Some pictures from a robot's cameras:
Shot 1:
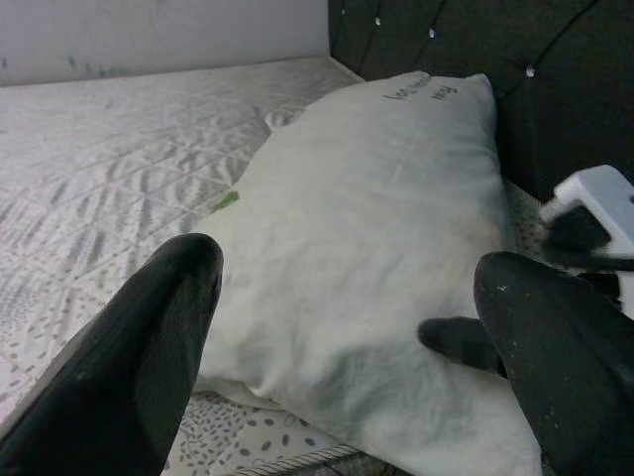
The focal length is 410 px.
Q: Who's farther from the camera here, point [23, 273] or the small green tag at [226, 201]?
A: Point [23, 273]
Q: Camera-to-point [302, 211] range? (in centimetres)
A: Approx. 34.2 cm
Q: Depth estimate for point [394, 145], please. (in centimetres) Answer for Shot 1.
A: Approx. 39.7 cm
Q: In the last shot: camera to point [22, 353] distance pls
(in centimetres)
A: Approx. 40.8 cm
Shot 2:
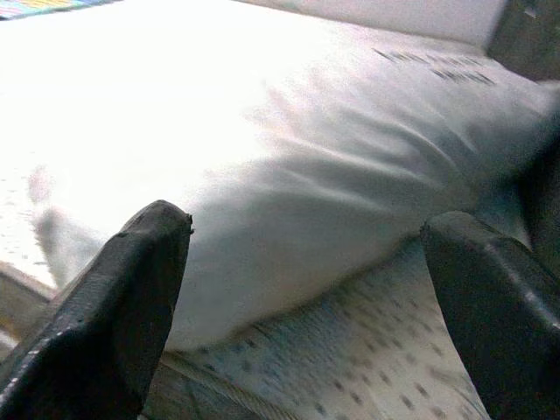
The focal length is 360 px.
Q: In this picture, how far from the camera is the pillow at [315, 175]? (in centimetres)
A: Approx. 24.9 cm
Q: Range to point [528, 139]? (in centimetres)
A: Approx. 41.2 cm
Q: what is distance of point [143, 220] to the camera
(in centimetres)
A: Approx. 8.3 cm
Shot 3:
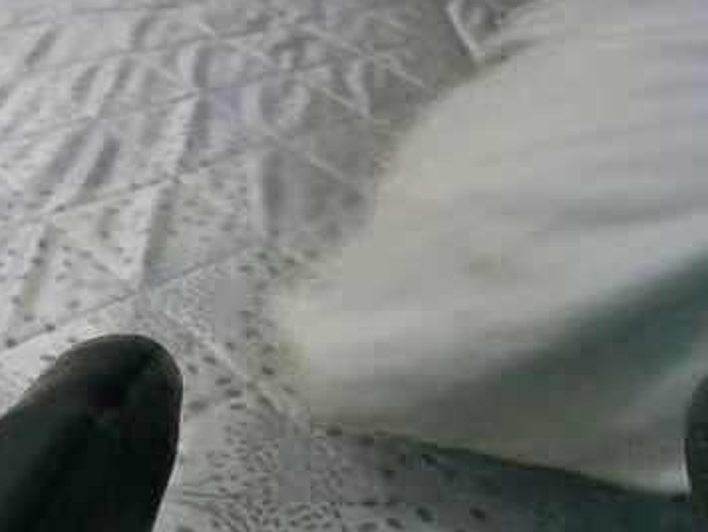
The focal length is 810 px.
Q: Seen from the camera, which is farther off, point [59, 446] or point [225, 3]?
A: Point [225, 3]
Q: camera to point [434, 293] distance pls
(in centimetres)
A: Approx. 29.7 cm
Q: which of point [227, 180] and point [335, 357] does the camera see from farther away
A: Point [227, 180]
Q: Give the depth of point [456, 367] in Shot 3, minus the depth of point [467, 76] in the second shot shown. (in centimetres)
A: -12.3 cm
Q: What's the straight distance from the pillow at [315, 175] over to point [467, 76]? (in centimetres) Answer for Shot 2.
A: Approx. 27.4 cm
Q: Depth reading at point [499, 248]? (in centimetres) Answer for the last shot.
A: Approx. 29.0 cm
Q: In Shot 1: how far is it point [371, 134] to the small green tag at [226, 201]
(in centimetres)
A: Approx. 16.4 cm
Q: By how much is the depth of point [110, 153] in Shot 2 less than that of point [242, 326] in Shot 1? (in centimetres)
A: 4.4 cm
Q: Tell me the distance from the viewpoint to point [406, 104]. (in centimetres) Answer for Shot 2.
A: Approx. 32.8 cm
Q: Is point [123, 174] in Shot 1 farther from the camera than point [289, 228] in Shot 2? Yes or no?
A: Yes
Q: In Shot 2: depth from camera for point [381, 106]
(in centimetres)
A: Approx. 31.5 cm
